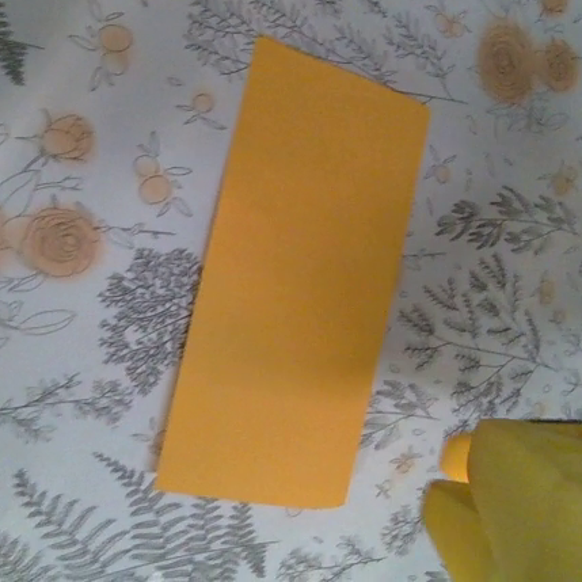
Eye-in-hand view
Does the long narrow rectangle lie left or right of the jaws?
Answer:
right
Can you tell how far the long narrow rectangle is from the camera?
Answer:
about 24.0 centimetres
